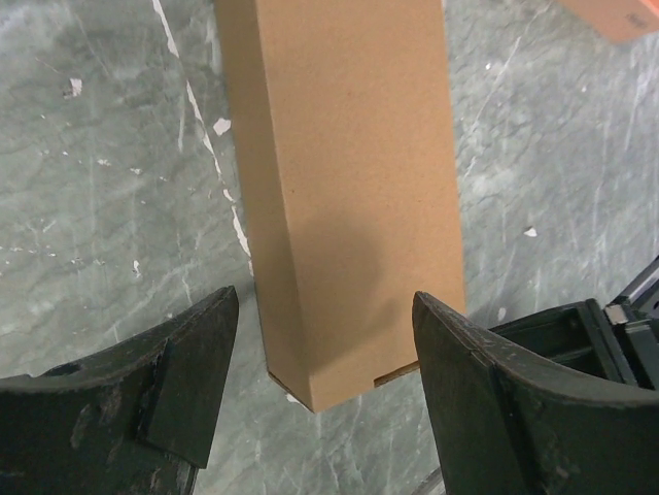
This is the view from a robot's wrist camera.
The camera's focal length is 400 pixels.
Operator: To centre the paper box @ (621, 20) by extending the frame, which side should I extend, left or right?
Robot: Right
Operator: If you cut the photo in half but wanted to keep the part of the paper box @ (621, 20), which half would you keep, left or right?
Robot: Right
